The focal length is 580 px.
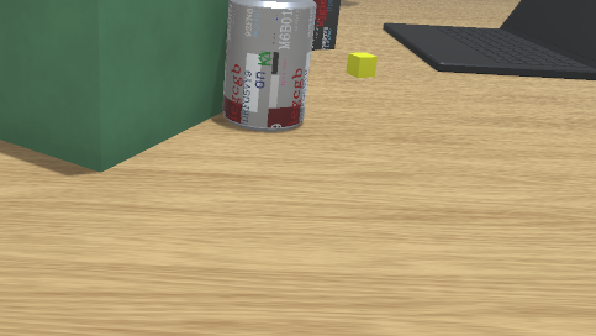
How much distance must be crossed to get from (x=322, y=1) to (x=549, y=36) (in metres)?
0.352

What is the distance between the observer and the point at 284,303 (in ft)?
0.936

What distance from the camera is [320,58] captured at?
0.786 meters

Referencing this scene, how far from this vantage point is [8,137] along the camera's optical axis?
420mm

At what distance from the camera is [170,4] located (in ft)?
1.377

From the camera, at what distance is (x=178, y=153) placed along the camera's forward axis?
0.438 m

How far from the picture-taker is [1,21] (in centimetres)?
38.4

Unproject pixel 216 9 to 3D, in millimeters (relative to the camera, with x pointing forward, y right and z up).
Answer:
(484, -69, 135)

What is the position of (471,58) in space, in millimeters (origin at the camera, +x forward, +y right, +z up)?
(803, 224, 144)

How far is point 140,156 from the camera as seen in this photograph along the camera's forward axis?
0.426m

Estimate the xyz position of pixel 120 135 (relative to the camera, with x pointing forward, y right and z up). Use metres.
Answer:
(0.402, -0.127, 0.023)

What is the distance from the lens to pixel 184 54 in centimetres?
45.5

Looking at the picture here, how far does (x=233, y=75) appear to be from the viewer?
0.491 m

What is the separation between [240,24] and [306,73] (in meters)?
0.073
